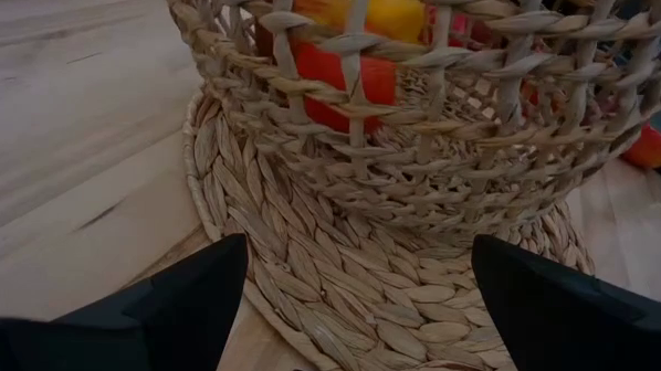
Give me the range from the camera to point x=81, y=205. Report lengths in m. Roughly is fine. 0.18
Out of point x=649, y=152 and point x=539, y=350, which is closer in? point x=539, y=350
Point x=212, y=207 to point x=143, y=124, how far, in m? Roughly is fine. 0.08
